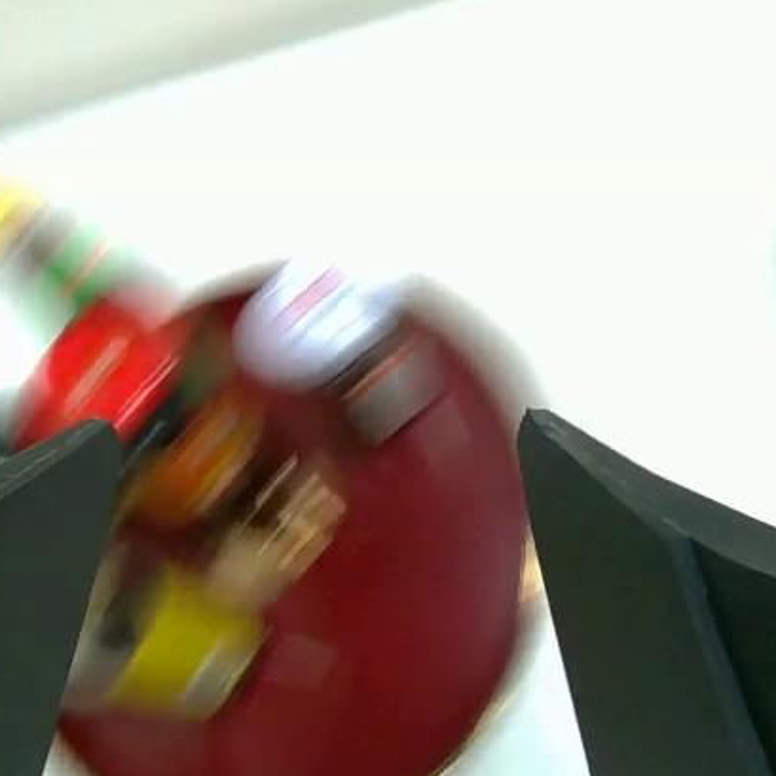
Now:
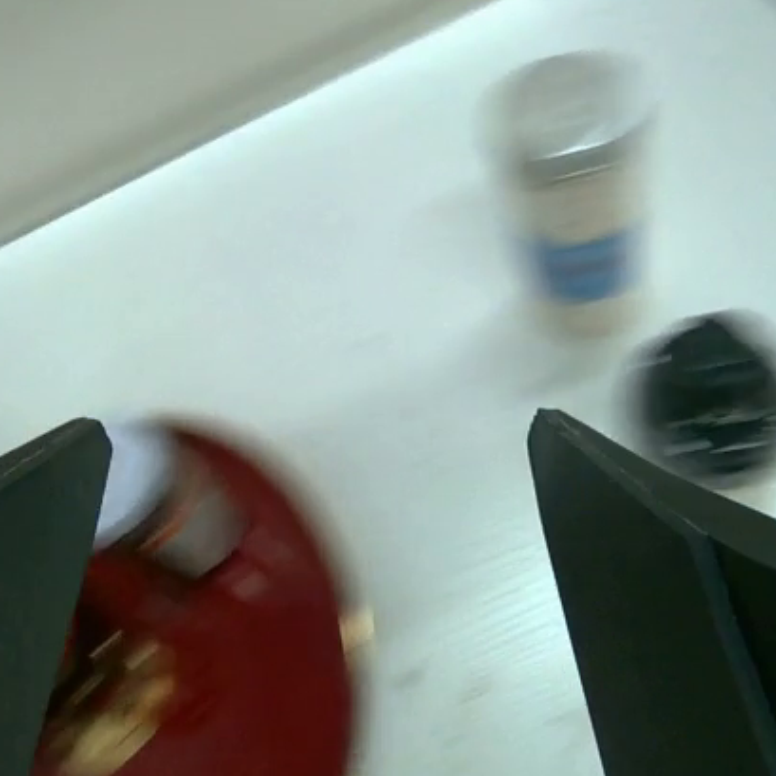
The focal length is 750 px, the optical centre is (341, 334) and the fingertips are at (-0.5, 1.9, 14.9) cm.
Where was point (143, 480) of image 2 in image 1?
[357, 330]
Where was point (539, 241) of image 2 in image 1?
out of view
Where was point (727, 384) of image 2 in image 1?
out of view
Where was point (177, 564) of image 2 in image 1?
[358, 425]
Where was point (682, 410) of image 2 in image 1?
out of view
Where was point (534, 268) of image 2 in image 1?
out of view
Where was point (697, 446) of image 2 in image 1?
out of view
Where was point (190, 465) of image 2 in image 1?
[396, 329]
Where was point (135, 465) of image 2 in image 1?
[350, 314]
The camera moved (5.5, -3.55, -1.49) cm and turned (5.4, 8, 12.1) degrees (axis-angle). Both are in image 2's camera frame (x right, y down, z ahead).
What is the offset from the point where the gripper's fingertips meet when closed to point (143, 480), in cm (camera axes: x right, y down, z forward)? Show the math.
Match in image 1: (357, 330)
Lens distortion: small
With the camera's turn undone = (357, 330) rotated by (-5.4, -8, -12.1) degrees = (259, 408)
Disparity in x = 259 - 143 = 116 px
Pixels from centre = 259 - 341 = -82 px
Depth = (focal length * move right - pixels from centre * move ahead) / disparity = (750 * 5.5 - (-82) * (-1.49)) / 116 = (4125 - 122.18) / 116 = 4002.82 / 116 = 34.5 cm
Right of the camera = (x - centre x) * depth / focal length = (143 - 341) * 34.5 / 750 = -9.1 cm
Down from the camera = (y - centre y) * depth / focal length = (480 - 334) * 34.5 / 750 = 6.7 cm
Offset = (right, down, depth) - fingertips = (-9.1, 6.7, 34.5) - (-0.5, 1.9, 14.9) = (-8.6, 4.8, 19.6) cm
Between the fingers? no
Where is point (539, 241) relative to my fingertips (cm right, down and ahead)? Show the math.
Match in image 1: out of view, so can't triangulate
Estimated depth ≈ 35.3 cm
Right of the camera = (x - centre x) * depth / focal length = (539 - 341) * 35.3 / 750 = 9.3 cm
Down from the camera = (y - centre y) * depth / focal length = (241 - 334) * 35.3 / 750 = -4.4 cm
Offset = (right, down, depth) - fingertips = (9.3, -4.4, 35.3) - (-0.5, 1.9, 14.9) = (9.8, -6.3, 20.4) cm
Between the fingers? no
